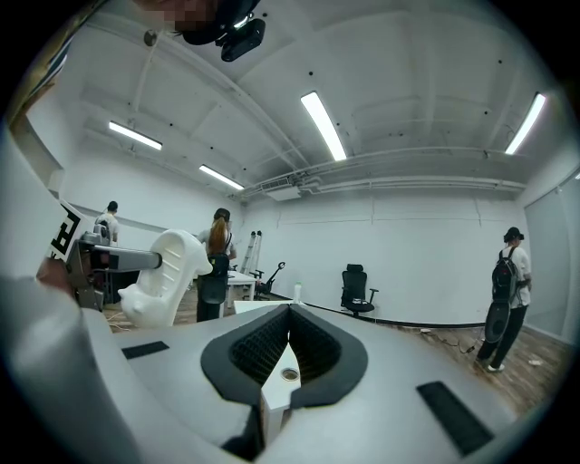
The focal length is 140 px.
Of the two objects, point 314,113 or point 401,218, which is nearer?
point 314,113

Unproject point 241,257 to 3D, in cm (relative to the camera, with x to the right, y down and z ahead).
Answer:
(-175.6, 79.7, 476.8)

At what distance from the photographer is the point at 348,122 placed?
2061mm

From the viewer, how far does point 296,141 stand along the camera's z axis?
263.0 cm

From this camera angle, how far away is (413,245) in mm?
2170

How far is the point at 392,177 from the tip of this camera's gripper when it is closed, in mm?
3034

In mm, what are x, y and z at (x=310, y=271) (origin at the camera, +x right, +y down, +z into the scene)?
(500, 878, 3296)

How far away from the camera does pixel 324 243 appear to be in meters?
3.239

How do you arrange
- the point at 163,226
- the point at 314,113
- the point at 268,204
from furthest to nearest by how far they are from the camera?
the point at 268,204 → the point at 163,226 → the point at 314,113

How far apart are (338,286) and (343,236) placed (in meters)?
1.130

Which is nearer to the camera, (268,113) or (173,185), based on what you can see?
(268,113)

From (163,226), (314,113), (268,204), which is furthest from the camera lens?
(268,204)

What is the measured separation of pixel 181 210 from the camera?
3.396m

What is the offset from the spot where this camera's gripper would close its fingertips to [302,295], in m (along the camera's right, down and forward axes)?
(0.312, 1.461, 3.175)

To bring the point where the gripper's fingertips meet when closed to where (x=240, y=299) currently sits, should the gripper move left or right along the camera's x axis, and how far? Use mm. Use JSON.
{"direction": "left", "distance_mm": 1204}

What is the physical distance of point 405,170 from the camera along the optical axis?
2.346 meters

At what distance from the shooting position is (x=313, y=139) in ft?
8.279

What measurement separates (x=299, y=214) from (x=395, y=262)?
262.3 centimetres

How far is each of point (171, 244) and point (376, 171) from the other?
3659mm

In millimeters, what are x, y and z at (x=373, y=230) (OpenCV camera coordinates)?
(1796, -112, 2675)

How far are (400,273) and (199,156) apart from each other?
17.473 feet

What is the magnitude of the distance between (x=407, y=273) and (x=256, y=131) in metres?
4.101

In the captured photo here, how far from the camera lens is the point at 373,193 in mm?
2806

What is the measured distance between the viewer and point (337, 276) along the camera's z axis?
2.915 metres

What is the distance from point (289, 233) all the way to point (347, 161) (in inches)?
92.41

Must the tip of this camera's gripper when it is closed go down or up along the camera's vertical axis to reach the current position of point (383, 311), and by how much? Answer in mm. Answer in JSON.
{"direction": "down", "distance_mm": 1465}
